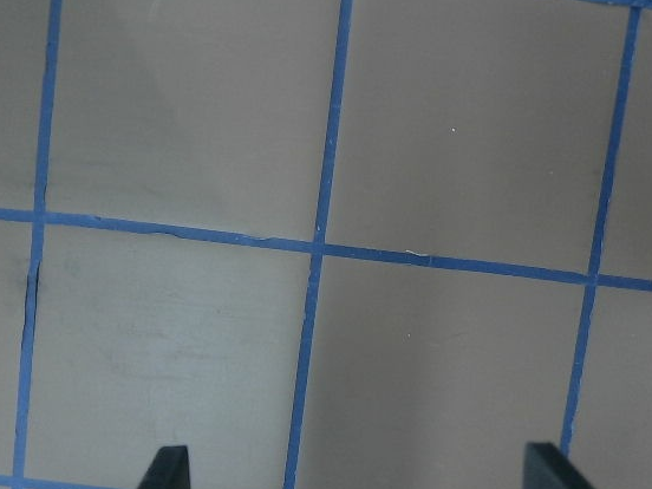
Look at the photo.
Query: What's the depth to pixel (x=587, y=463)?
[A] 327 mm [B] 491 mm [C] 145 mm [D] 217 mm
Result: [B]
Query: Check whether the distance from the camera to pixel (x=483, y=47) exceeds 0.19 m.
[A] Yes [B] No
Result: [A]
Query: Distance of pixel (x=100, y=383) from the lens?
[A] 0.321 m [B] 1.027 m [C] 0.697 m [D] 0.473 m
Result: [D]
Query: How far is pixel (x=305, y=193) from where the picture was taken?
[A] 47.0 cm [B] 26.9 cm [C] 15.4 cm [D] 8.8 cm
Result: [A]
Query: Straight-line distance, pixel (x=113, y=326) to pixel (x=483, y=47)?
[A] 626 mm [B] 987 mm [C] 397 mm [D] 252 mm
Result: [C]
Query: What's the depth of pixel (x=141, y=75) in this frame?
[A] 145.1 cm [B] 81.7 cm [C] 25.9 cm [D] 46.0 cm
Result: [D]
